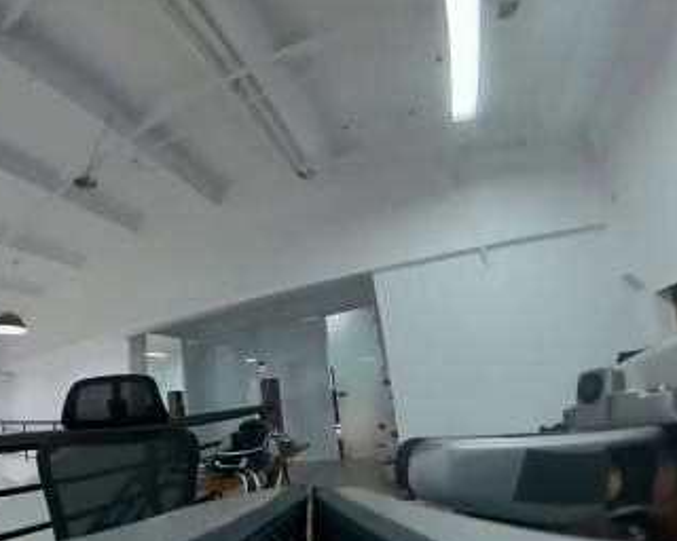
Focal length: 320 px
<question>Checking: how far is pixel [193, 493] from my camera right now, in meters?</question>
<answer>0.77 meters</answer>
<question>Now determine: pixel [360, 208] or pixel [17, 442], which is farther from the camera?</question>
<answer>pixel [360, 208]</answer>
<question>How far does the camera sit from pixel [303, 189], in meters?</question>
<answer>3.45 meters</answer>
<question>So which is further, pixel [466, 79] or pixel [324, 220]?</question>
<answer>pixel [324, 220]</answer>
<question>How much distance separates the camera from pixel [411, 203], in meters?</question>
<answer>3.08 meters</answer>
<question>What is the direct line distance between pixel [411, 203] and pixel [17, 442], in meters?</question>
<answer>3.30 meters</answer>
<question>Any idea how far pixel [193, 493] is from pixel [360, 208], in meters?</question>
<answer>2.85 meters</answer>
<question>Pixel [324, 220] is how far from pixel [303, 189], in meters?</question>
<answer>0.48 meters</answer>
